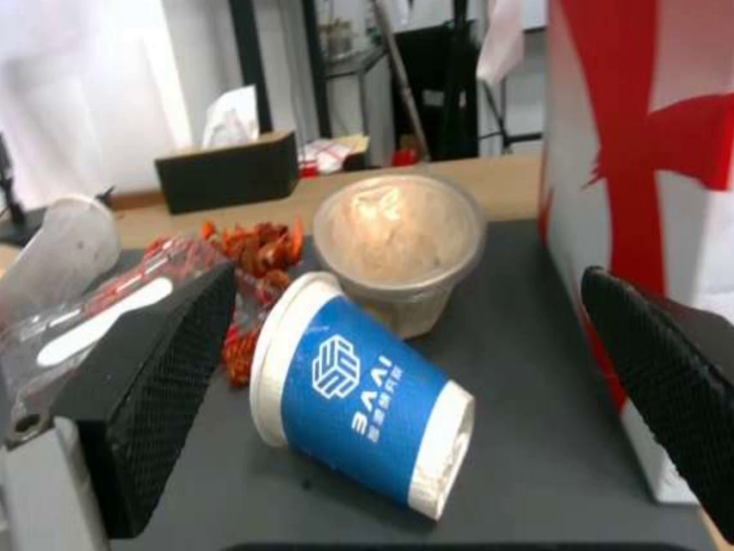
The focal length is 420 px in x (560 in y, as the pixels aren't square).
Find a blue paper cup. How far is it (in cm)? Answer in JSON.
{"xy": [363, 393], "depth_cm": 23.4}
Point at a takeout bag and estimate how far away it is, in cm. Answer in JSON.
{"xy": [673, 117], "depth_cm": 17.4}
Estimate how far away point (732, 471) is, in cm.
7.5
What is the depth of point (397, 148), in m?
2.952
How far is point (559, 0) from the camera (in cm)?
29.4
